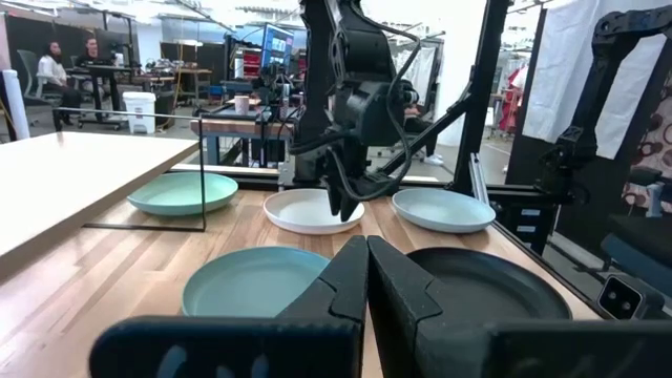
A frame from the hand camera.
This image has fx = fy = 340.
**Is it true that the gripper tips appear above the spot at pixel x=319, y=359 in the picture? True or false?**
true

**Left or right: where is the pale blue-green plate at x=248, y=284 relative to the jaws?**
left

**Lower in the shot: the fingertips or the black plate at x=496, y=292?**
the black plate at x=496, y=292

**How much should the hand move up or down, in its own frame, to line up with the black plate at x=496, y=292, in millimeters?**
down by 213 mm

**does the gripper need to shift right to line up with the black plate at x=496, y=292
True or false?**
true

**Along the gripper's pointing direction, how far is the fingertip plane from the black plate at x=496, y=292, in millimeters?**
268 mm

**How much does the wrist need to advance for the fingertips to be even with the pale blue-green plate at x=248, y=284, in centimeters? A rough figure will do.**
26 cm

